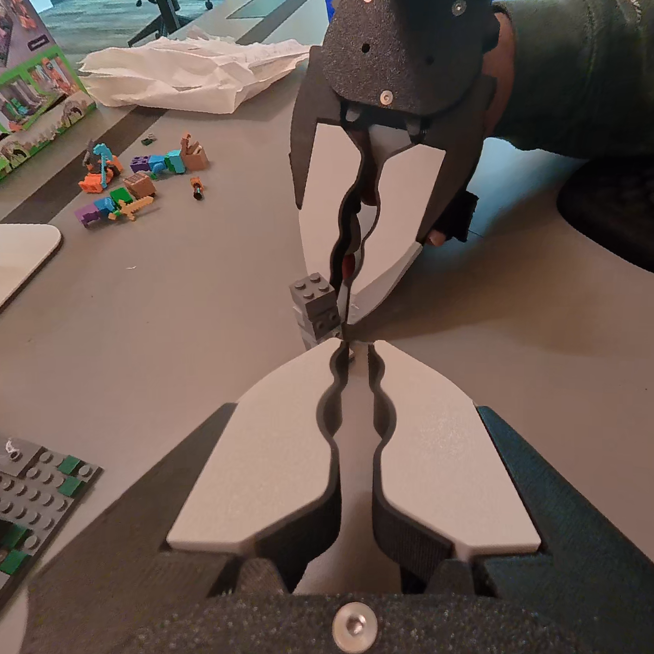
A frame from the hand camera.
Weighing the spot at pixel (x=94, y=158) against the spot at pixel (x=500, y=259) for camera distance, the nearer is the spot at pixel (x=500, y=259).
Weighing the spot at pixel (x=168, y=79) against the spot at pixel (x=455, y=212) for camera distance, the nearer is the spot at pixel (x=455, y=212).
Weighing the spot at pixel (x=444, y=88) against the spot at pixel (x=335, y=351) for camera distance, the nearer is the spot at pixel (x=335, y=351).
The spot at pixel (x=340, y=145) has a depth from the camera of 19.1 cm.
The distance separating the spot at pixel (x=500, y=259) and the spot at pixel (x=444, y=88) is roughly 11.1 cm.
